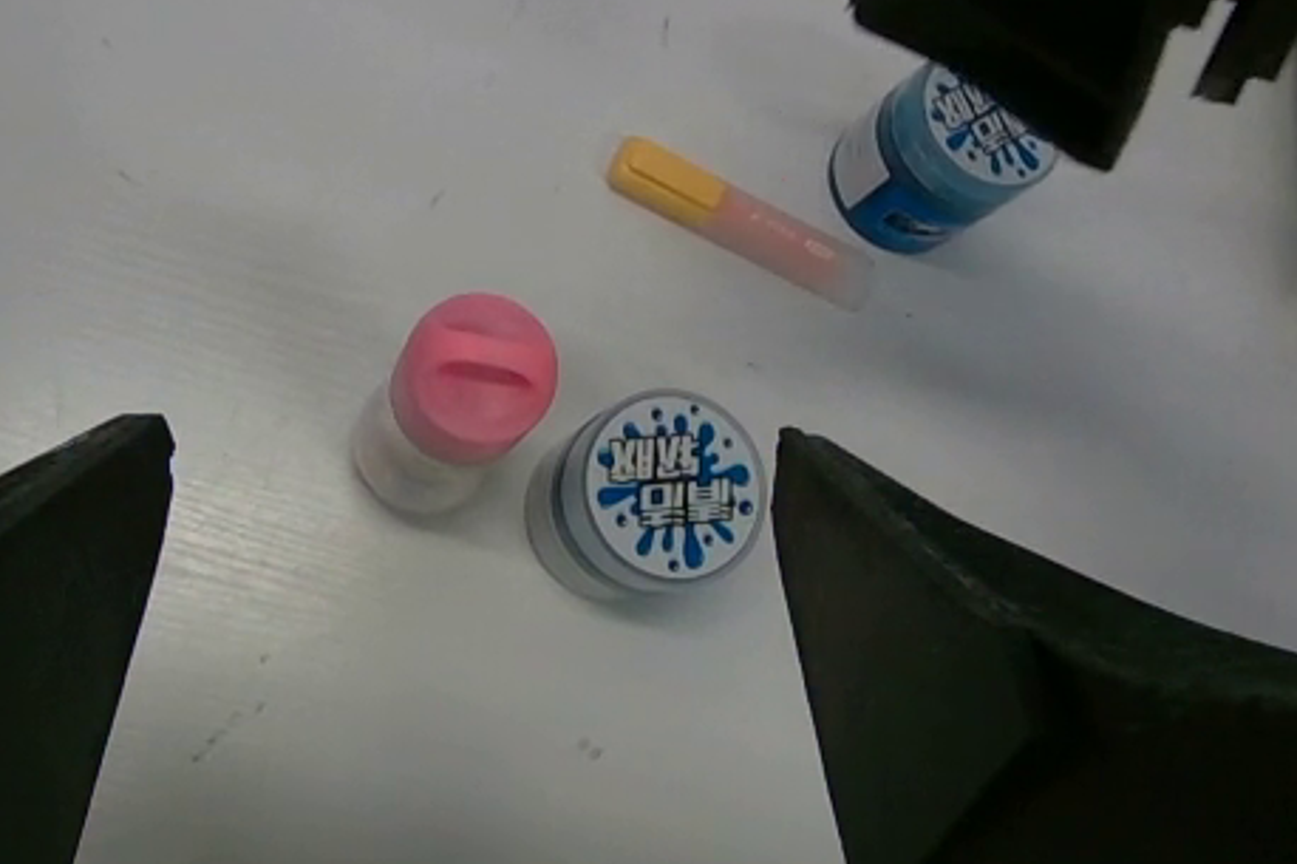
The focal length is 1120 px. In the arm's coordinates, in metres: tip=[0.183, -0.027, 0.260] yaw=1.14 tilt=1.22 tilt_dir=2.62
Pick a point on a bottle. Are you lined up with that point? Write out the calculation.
Bottle: at (454, 400)
Going straight down, the gripper lands at: (315, 601)
Error right in the picture ≈ 0.023 m
Error up in the picture ≈ 0.041 m
Picture right, in the arm's axes = (cos(yaw), sin(yaw)) = (cos(1.14), sin(1.14)) = (0.418, 0.909)
Picture up, in the arm's axes = (-sin(yaw), cos(yaw)) = (-0.909, 0.418)
Move = error right × picture right + error up × picture up = 0.023 × (0.418, 0.909) + 0.041 × (-0.909, 0.418) = (-0.028, 0.038) m
Goal = tip + move = (0.183, -0.027) + (-0.028, 0.038) = (0.155, 0.011) m
Length of the move = √((-0.028)² + 0.038²) = 0.047 m
Lined up (within 0.02 m)? 0.047 ≥ 0.02, so no
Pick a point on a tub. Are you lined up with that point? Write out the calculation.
Tub: at (652, 488)
Going straight down, the gripper lands at: (315, 601)
Error right in the picture ≈ 0.096 m
Error up in the picture ≈ 0.032 m
Picture right, in the arm's axes = (cos(yaw), sin(yaw)) = (cos(1.14), sin(1.14)) = (0.418, 0.909)
Picture up, in the arm's axes = (-sin(yaw), cos(yaw)) = (-0.909, 0.418)
Move = error right × picture right + error up × picture up = 0.096 × (0.418, 0.909) + 0.032 × (-0.909, 0.418) = (0.011, 0.101) m
Goal = tip + move = (0.183, -0.027) + (0.011, 0.101) = (0.194, 0.074) m
Length of the move = √(0.011² + 0.101²) = 0.102 m
Lined up (within 0.02 m)? 0.102 ≥ 0.02, so no
